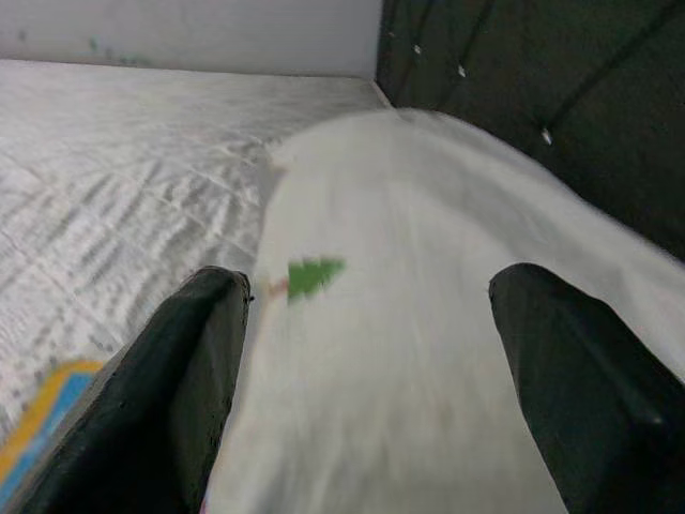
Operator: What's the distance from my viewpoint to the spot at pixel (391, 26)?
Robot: 116.3 cm
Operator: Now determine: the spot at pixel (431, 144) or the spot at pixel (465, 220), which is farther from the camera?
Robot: the spot at pixel (431, 144)
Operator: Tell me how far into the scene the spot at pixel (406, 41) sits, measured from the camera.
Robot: 102.1 cm
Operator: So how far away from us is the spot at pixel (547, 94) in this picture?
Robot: 47.8 cm
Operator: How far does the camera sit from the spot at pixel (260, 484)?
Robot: 22.6 cm
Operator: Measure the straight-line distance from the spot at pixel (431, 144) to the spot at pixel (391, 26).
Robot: 89.1 cm
